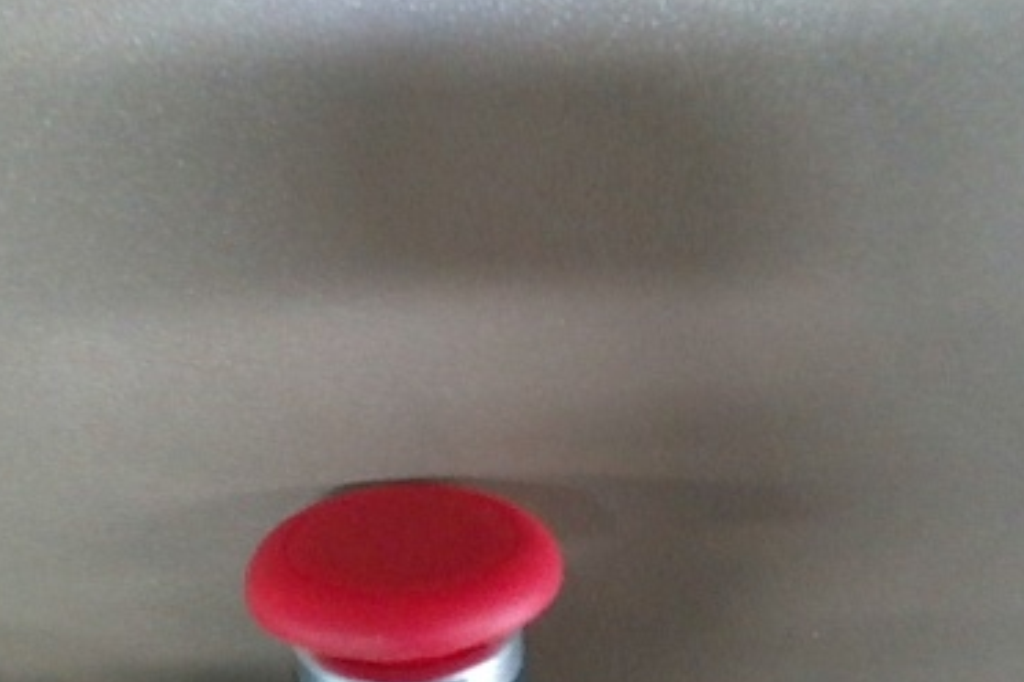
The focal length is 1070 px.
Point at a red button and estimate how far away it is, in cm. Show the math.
Pixel: (397, 581)
Edge pixels: (246, 583), (557, 583)
Apparent span = 557 − 246 = 311 px
Real span ≈ 3.7 cm
Depth = focal length × real span / apparent span = 1070 × 3.7 / 311 = 12.7 cm
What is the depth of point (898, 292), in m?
0.134
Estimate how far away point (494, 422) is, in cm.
14.3
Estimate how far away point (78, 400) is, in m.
0.146
